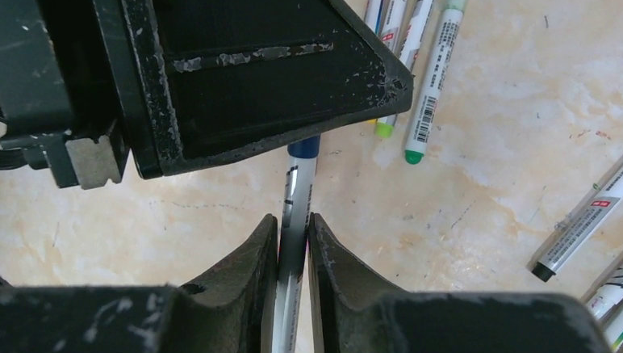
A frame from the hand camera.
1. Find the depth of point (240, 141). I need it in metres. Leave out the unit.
0.087
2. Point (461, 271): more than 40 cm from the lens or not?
No.
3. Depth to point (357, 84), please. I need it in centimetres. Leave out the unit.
10.5
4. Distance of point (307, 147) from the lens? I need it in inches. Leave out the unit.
5.3
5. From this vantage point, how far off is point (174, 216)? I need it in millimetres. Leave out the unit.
248
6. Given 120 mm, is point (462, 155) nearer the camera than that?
No.
